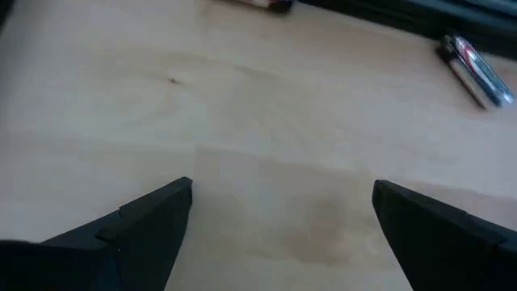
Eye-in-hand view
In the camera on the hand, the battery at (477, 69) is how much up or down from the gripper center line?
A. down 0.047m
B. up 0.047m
B

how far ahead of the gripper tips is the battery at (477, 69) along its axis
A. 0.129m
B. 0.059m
B

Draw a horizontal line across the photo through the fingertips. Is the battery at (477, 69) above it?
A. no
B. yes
B

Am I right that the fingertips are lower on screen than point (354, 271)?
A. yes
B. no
B

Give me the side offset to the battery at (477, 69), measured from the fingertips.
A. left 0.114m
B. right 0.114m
B

